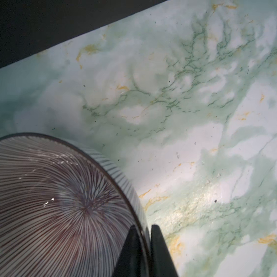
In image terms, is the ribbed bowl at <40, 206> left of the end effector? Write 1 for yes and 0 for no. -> 1
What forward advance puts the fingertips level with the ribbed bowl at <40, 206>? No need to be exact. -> about 3 cm
